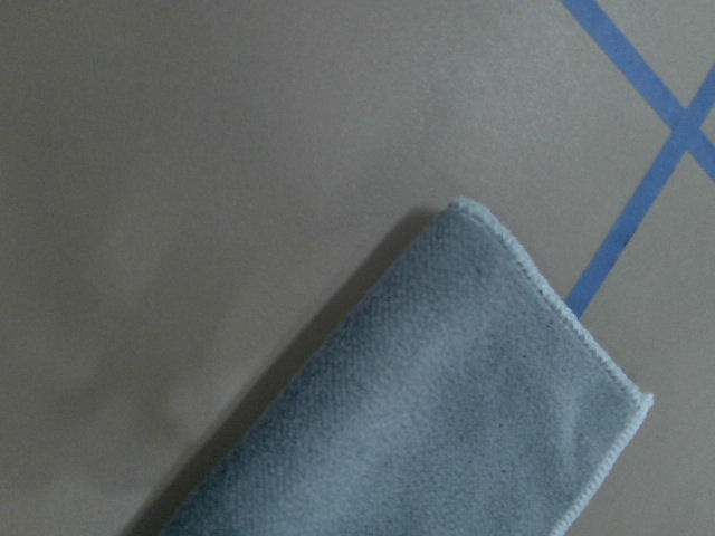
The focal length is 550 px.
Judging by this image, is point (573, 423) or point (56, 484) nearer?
point (56, 484)

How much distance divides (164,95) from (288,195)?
4.2cm

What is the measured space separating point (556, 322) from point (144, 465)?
14.0 cm

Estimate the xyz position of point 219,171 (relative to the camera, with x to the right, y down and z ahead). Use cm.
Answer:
(-5.3, -2.8, 15.5)

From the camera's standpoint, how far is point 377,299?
173mm

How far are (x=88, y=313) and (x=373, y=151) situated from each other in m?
0.093

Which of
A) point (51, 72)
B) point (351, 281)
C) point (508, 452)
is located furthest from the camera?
point (508, 452)

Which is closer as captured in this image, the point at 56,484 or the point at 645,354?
the point at 56,484

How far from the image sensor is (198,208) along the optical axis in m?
0.155

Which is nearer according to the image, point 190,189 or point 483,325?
point 190,189

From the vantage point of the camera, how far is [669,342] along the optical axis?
0.224 m

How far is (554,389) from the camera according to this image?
19.7cm

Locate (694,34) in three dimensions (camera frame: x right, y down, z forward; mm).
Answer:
(110, -89, 206)

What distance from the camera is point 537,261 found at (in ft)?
0.641

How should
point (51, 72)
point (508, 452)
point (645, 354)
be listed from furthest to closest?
point (645, 354)
point (508, 452)
point (51, 72)

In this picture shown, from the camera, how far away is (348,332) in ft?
0.562

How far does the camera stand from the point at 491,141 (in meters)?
0.183

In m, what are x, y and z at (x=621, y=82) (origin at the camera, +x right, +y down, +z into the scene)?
(0.079, -0.068, 0.197)

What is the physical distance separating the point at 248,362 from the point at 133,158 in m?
0.066

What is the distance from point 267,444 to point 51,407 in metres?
0.060

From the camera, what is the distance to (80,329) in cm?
14.8

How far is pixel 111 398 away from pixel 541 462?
0.144m

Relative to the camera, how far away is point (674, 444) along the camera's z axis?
0.763 feet
